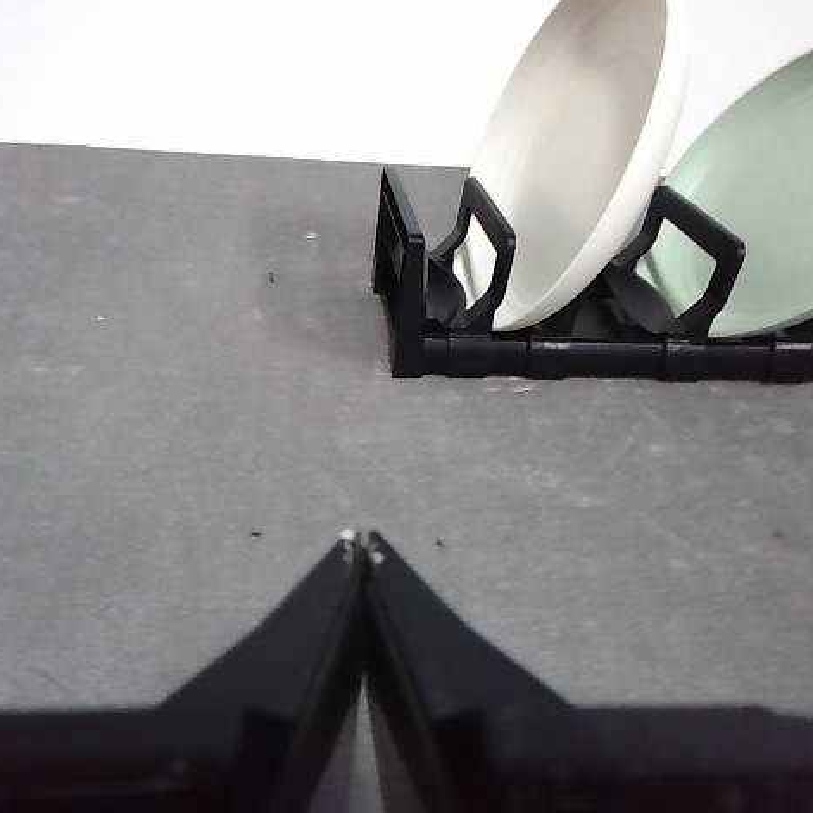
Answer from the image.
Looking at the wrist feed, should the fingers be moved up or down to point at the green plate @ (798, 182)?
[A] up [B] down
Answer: [A] up
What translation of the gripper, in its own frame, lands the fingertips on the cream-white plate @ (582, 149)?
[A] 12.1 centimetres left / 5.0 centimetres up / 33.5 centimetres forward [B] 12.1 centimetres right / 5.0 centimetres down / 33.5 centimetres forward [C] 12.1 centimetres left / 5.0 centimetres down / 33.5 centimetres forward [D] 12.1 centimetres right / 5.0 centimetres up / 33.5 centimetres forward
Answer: [D] 12.1 centimetres right / 5.0 centimetres up / 33.5 centimetres forward
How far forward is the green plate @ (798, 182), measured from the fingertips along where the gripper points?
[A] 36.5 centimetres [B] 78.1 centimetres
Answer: [A] 36.5 centimetres
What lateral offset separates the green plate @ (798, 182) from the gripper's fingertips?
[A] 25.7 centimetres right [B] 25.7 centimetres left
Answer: [A] 25.7 centimetres right
